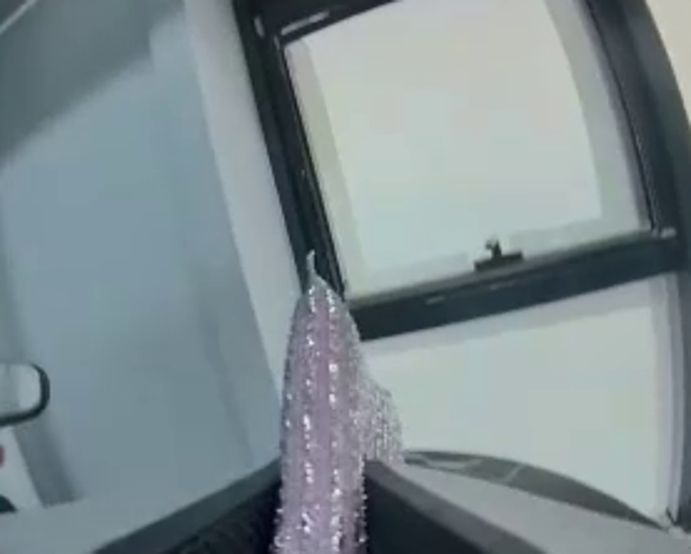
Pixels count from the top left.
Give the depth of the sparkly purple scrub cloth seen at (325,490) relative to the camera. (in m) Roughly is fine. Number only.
0.09
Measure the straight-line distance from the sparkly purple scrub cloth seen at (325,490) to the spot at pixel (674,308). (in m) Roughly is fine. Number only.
1.04
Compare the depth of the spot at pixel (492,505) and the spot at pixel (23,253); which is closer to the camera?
spot at pixel (492,505)
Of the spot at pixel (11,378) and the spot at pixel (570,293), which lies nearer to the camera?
spot at pixel (11,378)
